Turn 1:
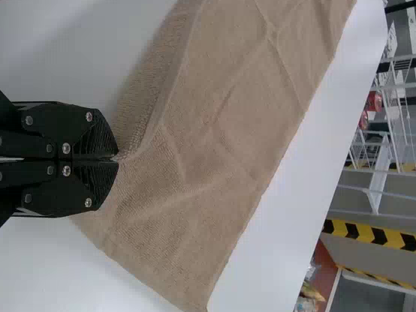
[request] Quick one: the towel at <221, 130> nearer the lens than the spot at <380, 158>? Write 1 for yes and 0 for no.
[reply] 1
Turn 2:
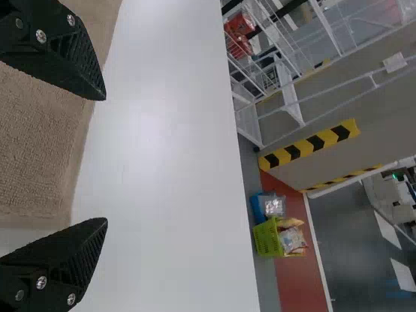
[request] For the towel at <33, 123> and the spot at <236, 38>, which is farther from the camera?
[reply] spot at <236, 38>
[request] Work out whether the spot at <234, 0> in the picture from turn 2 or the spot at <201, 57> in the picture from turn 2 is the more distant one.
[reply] spot at <234, 0> in the picture from turn 2
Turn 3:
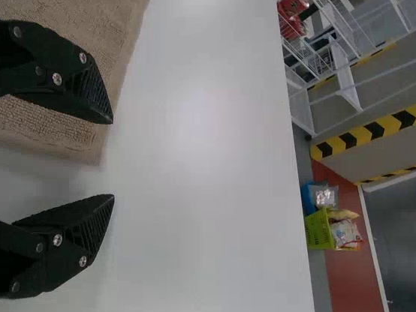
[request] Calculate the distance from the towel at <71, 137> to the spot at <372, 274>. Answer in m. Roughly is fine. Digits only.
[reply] 2.76
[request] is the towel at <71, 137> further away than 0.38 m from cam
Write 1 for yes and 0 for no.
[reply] 0
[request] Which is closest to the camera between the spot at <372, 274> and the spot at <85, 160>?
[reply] spot at <85, 160>
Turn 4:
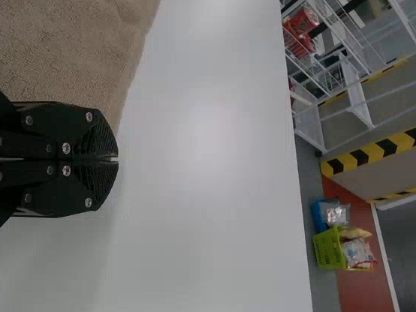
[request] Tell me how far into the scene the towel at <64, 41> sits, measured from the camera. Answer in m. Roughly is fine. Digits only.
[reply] 0.25
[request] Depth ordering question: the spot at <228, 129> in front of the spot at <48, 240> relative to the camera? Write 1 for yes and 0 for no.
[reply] 0
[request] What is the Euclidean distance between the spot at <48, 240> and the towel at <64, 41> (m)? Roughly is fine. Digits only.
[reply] 0.17
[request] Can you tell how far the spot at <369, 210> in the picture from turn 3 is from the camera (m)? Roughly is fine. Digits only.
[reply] 2.79
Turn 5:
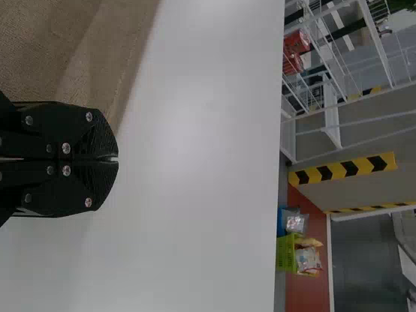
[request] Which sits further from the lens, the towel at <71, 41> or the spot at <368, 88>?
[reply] spot at <368, 88>
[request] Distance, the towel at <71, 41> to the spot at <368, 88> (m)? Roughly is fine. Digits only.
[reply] 2.55
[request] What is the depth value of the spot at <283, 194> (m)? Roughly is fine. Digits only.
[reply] 2.35
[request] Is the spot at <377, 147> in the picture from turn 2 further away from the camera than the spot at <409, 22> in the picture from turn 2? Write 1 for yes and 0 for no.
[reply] 1
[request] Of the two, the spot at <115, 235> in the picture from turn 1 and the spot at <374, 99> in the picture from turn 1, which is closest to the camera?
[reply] spot at <115, 235> in the picture from turn 1
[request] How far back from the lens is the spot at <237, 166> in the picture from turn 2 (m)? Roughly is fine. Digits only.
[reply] 0.48
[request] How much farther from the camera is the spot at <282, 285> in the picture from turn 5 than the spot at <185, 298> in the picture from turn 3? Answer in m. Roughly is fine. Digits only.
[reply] 1.80
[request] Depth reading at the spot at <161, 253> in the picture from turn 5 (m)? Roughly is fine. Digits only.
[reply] 0.32
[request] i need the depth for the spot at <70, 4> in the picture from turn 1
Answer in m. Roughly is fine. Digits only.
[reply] 0.25
